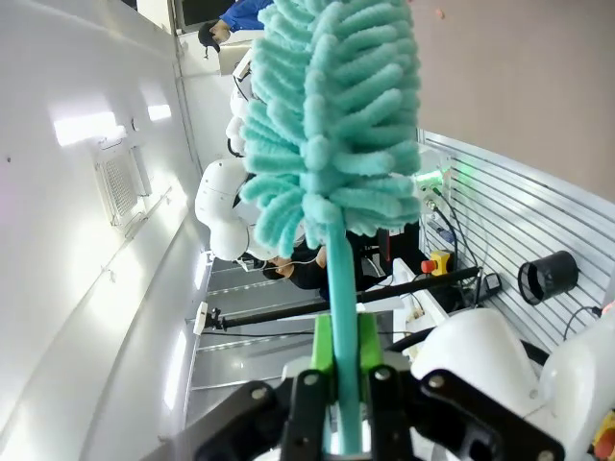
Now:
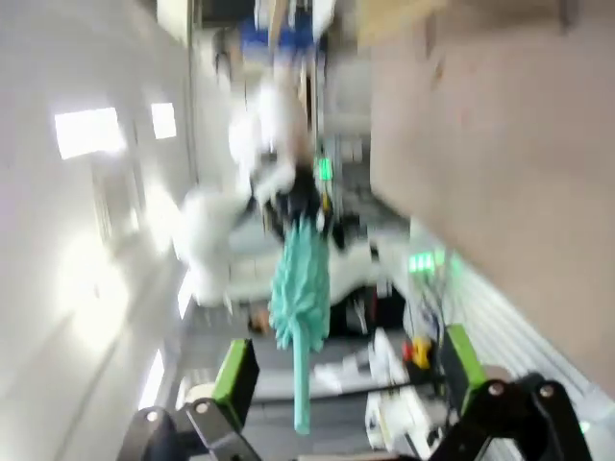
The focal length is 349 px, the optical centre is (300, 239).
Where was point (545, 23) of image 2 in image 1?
out of view
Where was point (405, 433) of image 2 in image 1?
hidden
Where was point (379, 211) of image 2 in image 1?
hidden
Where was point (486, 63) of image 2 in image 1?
out of view
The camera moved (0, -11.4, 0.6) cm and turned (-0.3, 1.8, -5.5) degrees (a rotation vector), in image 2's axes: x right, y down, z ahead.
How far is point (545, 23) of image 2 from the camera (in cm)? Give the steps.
Match in image 1: out of view, so can't triangulate
Depth by eye ≈ 30.1 cm
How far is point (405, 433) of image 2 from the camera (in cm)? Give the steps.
Match in image 1: hidden, so can't triangulate
Depth by eye ≈ 91.9 cm
